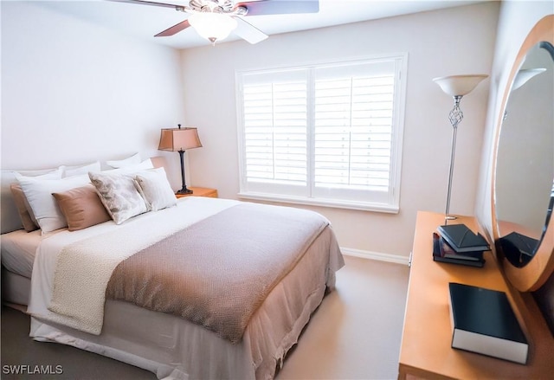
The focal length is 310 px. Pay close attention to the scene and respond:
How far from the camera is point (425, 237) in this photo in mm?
1937

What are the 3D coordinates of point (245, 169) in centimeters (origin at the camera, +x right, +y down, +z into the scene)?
(-40, -26, 388)

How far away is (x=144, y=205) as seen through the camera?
269 cm

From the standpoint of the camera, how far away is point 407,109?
9.69 feet

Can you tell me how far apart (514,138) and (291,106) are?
7.77 feet

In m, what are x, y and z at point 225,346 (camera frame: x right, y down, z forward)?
(-0.25, 0.76, 1.49)

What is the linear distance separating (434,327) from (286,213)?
1.63 meters

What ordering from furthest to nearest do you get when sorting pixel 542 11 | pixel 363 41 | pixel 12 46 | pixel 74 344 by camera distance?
pixel 363 41
pixel 12 46
pixel 74 344
pixel 542 11

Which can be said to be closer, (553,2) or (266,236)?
(553,2)

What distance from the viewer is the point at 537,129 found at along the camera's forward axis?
1.11 m

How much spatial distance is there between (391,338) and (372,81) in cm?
228

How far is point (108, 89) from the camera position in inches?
125

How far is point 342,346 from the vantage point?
80.7 inches

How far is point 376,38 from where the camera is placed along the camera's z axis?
2967mm

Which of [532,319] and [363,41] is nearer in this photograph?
[532,319]

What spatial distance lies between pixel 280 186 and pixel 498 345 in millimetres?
2929

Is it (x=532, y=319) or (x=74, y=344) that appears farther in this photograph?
(x=74, y=344)

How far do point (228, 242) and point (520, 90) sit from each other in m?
1.71

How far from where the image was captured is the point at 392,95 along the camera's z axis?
9.78 ft

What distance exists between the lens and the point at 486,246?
155 cm

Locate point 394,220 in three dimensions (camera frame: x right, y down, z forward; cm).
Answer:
(122, 31, 320)

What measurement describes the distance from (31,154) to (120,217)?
98 centimetres

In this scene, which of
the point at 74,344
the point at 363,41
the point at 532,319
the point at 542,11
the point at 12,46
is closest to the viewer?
the point at 532,319
